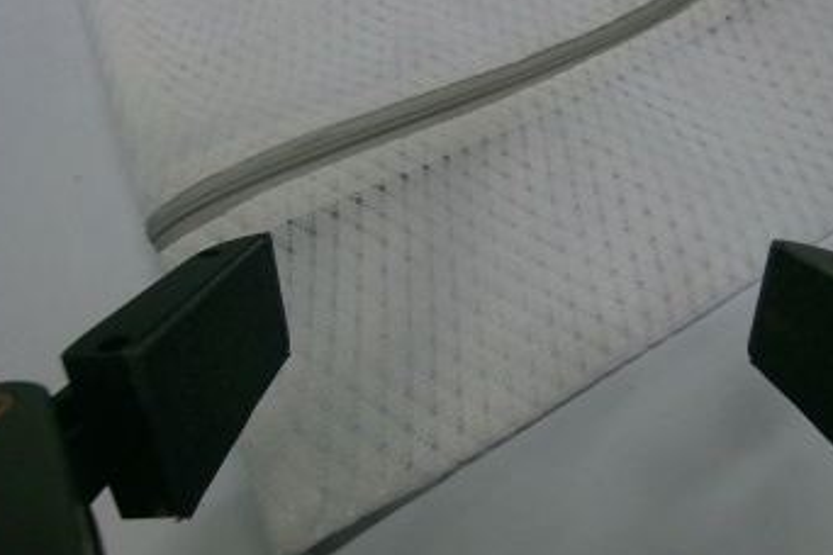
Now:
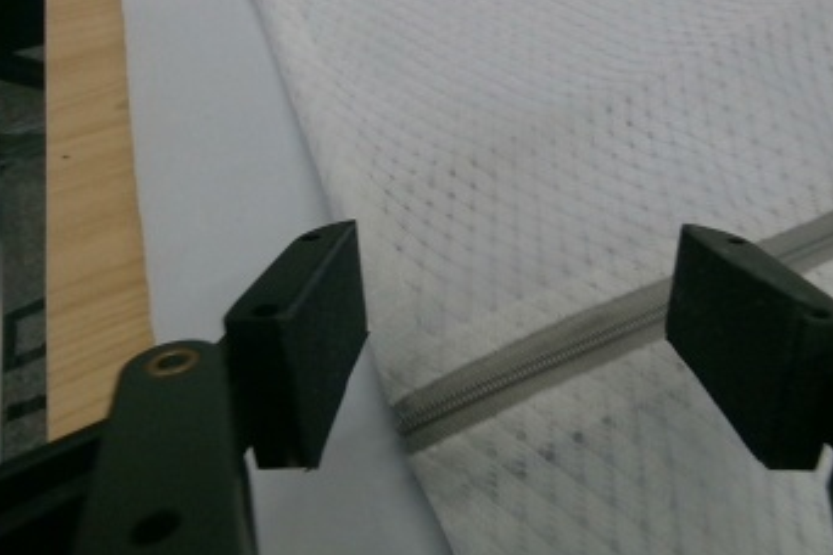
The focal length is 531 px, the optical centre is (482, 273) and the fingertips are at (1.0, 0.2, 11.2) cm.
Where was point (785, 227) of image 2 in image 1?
[495, 66]
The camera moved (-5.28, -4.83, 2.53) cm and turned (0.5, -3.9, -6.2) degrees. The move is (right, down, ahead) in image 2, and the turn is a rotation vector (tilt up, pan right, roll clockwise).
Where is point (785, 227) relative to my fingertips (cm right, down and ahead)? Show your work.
Match in image 1: (495, 66)
Lens distortion: small
Without the rotation = (495, 66) rotated by (-0.5, 3.9, 6.2) degrees = (553, 75)
Disparity in x = 553 - 785 = -232 px
Pixels from centre = 553 - 482 = 71 px
Depth = (focal length * move right - pixels from centre * move ahead) / disparity = (531 * (-5.28) - 71 * 2.53) / (-232) = (-2803.68 - 179.63) / (-232) = -2983.31 / (-232) = 12.9 cm
Right of the camera = (x - centre x) * depth / focal length = (785 - 482) * 12.9 / 531 = 7.4 cm
Down from the camera = (y - centre y) * depth / focal length = (227 - 273) * 12.9 / 531 = -1.1 cm
Offset = (right, down, depth) - fingertips = (7.4, -1.1, 12.9) - (1.0, 0.2, 11.2) = (6.4, -1.3, 1.7) cm
Would closing now pinch that exact spot? no
